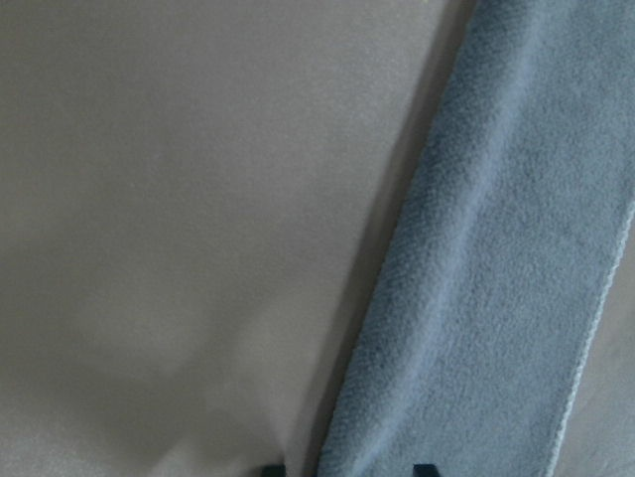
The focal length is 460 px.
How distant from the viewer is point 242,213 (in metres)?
0.130

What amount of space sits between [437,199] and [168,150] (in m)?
0.087

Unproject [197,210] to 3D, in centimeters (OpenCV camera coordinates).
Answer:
(-3.2, -0.8, 12.4)

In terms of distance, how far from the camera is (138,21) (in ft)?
0.363

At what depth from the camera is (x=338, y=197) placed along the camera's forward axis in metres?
0.143

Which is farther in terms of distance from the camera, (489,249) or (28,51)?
(489,249)

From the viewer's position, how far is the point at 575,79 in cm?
17.8

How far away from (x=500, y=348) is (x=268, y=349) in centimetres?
9.3

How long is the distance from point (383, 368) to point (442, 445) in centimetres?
4.6

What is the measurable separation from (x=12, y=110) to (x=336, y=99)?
0.084 m

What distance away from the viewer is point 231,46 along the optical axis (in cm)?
12.4

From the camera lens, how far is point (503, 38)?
15.6cm

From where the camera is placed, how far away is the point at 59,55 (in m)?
0.104

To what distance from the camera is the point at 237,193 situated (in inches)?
5.06

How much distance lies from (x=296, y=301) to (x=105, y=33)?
0.087 meters

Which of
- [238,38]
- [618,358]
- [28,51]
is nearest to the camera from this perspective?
[28,51]

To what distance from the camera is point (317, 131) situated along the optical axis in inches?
5.44

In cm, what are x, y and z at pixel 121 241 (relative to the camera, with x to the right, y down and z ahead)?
(-5.0, 0.0, 11.6)

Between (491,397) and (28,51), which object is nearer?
(28,51)

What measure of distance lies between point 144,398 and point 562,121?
0.174m

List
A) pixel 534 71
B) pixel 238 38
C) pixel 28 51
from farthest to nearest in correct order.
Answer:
pixel 534 71
pixel 238 38
pixel 28 51

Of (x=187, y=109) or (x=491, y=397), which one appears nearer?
(x=187, y=109)

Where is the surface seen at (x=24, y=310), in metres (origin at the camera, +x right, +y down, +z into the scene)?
(-0.070, 0.017, 0.109)
